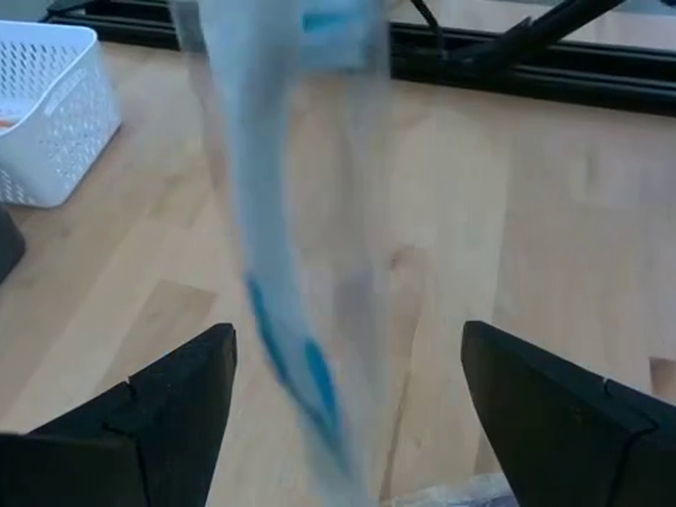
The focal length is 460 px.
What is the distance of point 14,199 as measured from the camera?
0.356m

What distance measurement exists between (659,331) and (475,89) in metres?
0.269

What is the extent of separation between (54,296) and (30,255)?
0.166 ft

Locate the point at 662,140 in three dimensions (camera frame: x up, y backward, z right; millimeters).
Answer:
(97, -410, 277)

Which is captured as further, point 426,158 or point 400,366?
point 426,158

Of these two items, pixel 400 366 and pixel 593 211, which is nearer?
pixel 400 366

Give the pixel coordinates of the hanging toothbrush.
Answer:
(286,282)

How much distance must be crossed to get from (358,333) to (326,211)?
0.357ft

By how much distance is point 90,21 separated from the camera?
20.44 inches

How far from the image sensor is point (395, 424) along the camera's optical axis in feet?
0.883

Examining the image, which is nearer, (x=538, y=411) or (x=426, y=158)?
(x=538, y=411)

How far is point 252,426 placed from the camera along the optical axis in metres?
0.268

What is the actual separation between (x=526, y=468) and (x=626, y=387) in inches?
0.89

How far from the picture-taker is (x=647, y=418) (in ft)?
0.213

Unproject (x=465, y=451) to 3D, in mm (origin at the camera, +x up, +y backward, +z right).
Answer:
(-111, -260, 71)

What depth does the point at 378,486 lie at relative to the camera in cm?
24.9

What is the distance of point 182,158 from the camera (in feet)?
1.331

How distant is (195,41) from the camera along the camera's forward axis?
20.45 inches
